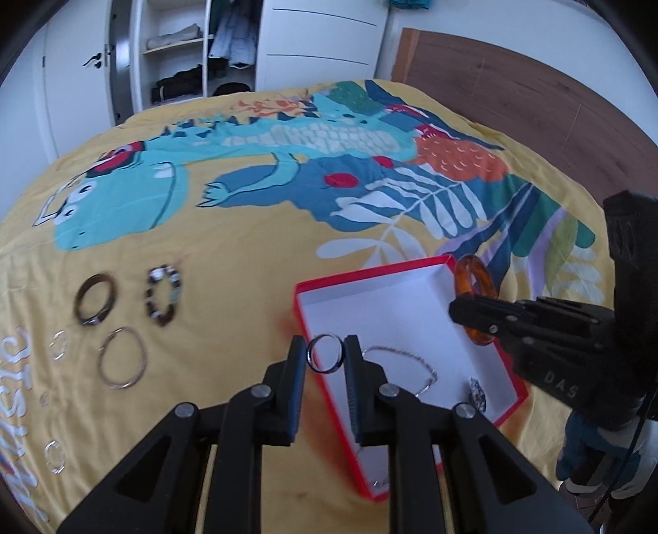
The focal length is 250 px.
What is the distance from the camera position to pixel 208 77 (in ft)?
3.205

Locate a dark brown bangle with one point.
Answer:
(93, 305)

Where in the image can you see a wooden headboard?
(514,102)

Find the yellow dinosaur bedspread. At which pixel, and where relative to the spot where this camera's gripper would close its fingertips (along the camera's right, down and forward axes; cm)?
(247,230), offset (-10.3, -9.7, 19.0)

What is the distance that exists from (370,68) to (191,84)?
3.536ft

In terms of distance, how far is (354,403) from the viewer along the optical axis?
0.076 m

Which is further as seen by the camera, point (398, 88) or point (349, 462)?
point (398, 88)

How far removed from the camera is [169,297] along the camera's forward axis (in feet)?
0.810

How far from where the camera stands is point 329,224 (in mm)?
344

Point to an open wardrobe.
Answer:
(185, 57)

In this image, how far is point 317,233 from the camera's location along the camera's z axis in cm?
33.0

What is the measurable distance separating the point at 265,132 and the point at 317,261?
44.3 centimetres

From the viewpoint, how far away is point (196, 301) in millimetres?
250

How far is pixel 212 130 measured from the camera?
54.4cm

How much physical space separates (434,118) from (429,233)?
550mm

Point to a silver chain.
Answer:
(405,362)

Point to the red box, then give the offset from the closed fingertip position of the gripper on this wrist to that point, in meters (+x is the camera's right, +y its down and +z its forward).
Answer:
(312,288), offset (-0.012, -0.024, 0.112)

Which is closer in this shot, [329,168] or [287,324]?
[287,324]

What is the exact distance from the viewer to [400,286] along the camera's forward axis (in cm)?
29.5

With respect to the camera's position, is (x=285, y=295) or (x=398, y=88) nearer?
(x=285, y=295)

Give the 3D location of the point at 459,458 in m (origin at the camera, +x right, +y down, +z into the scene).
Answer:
(0.037, 0.050, 0.049)

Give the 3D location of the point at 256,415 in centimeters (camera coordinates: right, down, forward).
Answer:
(-2.2, 4.4, 7.0)

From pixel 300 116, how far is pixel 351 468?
31.74 inches
